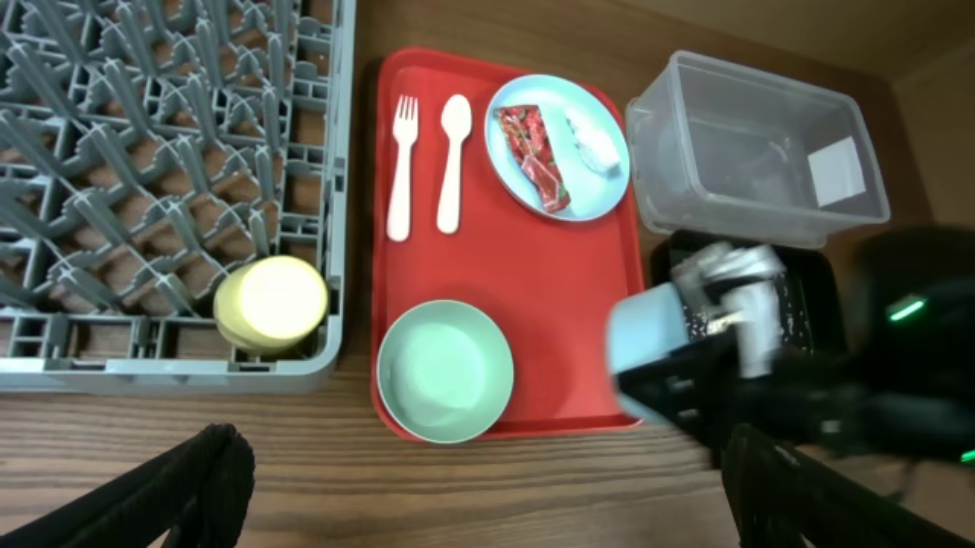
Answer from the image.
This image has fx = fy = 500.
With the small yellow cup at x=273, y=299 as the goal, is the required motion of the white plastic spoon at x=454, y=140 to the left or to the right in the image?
Left
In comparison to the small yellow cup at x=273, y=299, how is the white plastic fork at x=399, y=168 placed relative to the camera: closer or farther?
Farther
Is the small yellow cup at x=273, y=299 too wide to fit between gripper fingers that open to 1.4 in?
Yes
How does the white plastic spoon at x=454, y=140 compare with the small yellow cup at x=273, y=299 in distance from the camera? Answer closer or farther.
Farther
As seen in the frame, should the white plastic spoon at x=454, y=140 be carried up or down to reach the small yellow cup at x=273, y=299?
Down
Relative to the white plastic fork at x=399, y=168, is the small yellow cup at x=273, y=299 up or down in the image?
Down
